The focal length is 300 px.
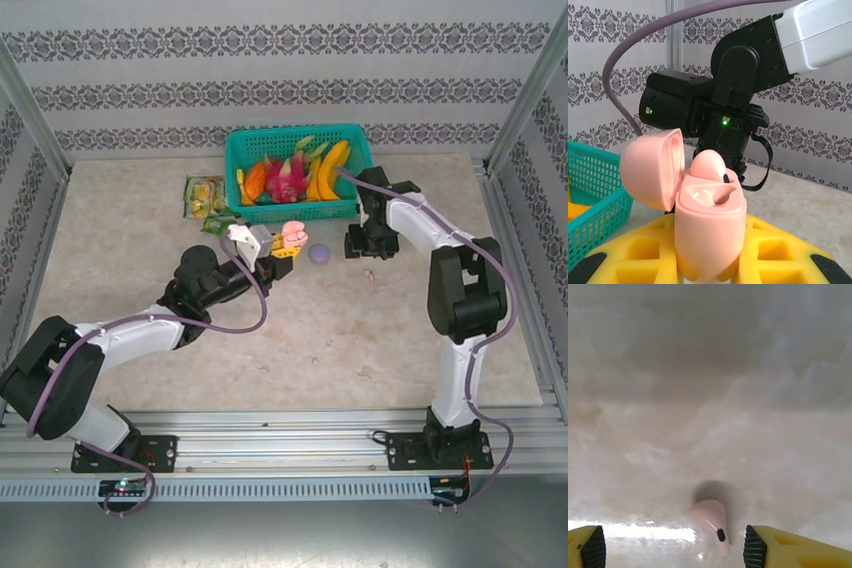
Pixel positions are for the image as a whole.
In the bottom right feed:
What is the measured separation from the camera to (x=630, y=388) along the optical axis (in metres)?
0.127

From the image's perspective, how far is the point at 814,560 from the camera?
7.3cm

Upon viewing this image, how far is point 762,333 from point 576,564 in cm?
10.5

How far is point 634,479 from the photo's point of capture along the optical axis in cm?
13.9

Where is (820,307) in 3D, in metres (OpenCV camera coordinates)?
(0.043, -0.047, 0.124)

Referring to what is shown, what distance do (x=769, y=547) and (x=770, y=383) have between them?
0.241ft

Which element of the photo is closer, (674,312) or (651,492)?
(674,312)

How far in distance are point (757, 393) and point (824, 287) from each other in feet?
0.157

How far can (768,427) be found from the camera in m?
0.136

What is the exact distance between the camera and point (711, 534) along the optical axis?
14.9cm

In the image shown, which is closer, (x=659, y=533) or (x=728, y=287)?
(x=728, y=287)

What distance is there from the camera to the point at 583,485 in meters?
0.138

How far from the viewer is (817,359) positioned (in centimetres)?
13.0

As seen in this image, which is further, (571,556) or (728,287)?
(728,287)

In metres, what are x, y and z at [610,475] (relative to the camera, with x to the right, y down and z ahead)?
(-0.047, 0.023, 0.137)

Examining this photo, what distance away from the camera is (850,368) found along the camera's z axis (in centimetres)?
13.2

